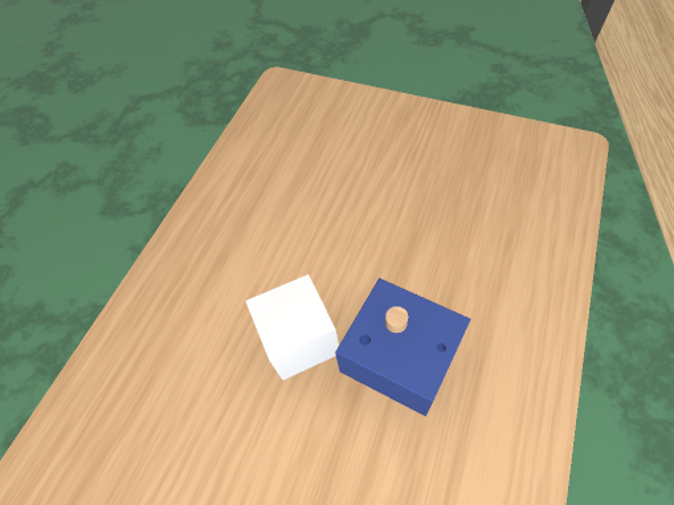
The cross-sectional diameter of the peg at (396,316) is 0.5 inches.
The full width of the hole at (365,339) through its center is 0.3 inches.
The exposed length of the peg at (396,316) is 0.4 inches.
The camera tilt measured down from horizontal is 57°.
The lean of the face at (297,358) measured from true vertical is 0°.
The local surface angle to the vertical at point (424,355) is 90°.
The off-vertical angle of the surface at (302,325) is 90°.
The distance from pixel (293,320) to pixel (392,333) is 2.5 inches.
